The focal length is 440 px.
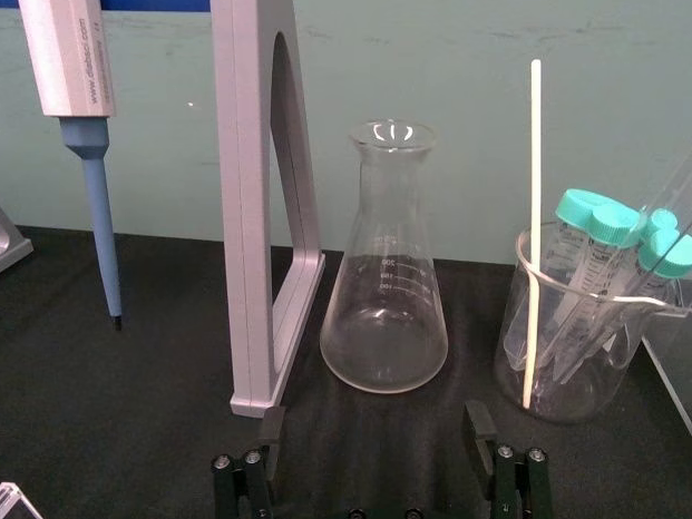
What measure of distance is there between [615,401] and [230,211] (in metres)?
0.25

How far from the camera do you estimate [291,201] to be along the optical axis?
1.131 feet

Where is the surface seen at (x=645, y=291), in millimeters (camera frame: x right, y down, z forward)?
(140, 15, 202)

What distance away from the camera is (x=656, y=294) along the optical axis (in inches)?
7.87

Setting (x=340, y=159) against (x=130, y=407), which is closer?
(x=130, y=407)

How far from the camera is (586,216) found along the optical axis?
21.4cm

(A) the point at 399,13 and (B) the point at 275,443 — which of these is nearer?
(B) the point at 275,443

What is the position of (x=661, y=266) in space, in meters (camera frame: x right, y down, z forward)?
(0.141, 0.003, 0.193)

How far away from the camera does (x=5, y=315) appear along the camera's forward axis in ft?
1.10

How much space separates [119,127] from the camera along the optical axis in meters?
0.67

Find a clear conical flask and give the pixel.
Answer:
[386,294]

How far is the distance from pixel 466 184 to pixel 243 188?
459mm

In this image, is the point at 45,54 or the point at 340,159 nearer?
the point at 45,54

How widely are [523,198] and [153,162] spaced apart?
561 mm

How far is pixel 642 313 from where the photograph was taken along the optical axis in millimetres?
204

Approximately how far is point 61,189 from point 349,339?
0.72 meters

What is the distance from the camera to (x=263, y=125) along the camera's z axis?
20.2cm

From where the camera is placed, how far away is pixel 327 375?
0.28m
